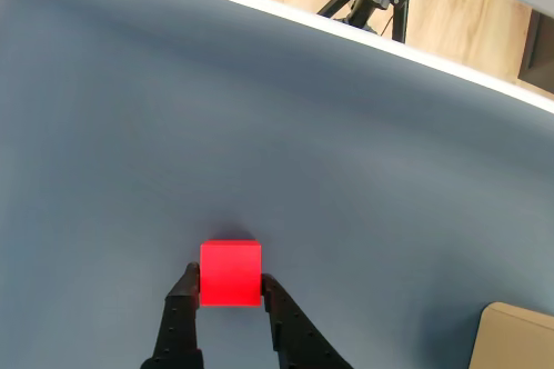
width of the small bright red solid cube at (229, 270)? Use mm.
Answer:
~31 mm
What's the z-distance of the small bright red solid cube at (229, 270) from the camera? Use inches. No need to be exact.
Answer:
~6 in
